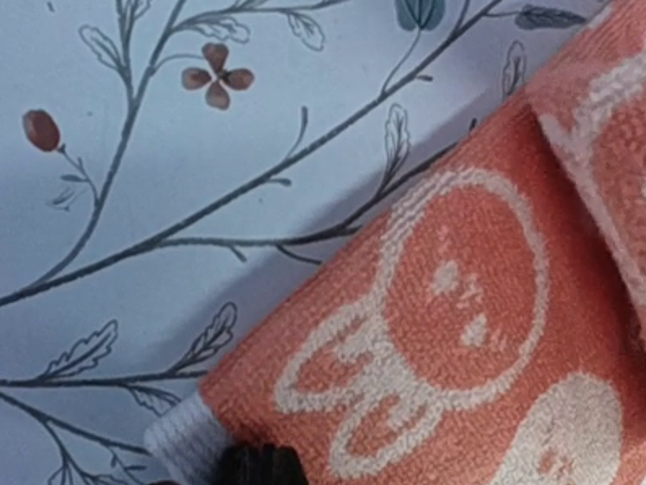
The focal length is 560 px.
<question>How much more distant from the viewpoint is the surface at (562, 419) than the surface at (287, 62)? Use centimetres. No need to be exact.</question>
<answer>2</answer>
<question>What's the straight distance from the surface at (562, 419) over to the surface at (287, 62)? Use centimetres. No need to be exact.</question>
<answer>10</answer>
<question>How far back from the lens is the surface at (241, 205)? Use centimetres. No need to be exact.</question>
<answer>10</answer>
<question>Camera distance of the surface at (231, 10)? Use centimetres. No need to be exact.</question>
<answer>10</answer>
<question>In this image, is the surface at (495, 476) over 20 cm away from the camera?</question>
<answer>No.</answer>
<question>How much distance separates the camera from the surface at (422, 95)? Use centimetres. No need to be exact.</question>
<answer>11</answer>
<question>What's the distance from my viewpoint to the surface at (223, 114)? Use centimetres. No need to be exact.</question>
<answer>10</answer>
